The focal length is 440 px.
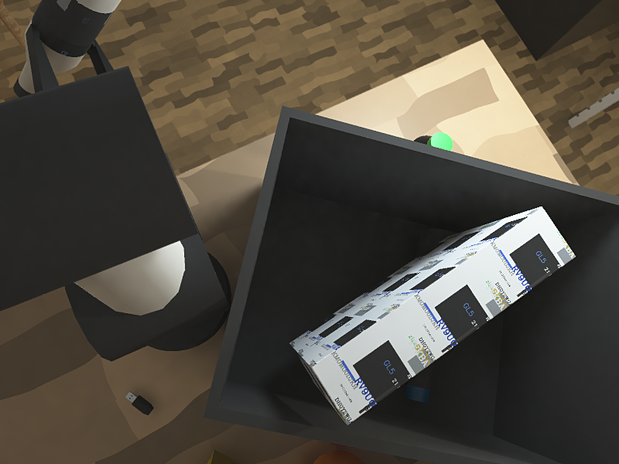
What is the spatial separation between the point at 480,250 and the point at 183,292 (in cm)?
26.5

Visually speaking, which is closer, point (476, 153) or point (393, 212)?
point (393, 212)

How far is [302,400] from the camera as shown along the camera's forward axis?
21.22 inches

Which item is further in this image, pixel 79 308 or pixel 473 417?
pixel 473 417

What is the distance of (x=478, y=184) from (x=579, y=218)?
0.14 m

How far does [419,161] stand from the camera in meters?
0.47

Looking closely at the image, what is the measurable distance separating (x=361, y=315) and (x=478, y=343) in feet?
0.96

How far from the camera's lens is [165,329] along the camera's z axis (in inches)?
15.20

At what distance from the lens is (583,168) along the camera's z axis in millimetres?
1753

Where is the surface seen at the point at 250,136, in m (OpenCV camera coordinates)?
(-0.213, -0.344, 1.570)

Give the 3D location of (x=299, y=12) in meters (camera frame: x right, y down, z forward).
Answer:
(-0.038, -0.863, 1.718)

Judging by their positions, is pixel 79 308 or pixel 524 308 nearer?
pixel 79 308

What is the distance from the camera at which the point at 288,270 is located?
0.62m

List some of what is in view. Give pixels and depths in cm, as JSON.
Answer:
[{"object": "plug", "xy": [140, 403], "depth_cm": 54.8}, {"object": "box", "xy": [427, 308], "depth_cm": 37.9}, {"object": "bottle", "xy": [65, 34], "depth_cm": 47.2}]

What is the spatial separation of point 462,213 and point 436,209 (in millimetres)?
34

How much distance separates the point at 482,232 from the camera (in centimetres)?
47.0

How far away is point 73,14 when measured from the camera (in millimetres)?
453

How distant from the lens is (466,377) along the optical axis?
627mm
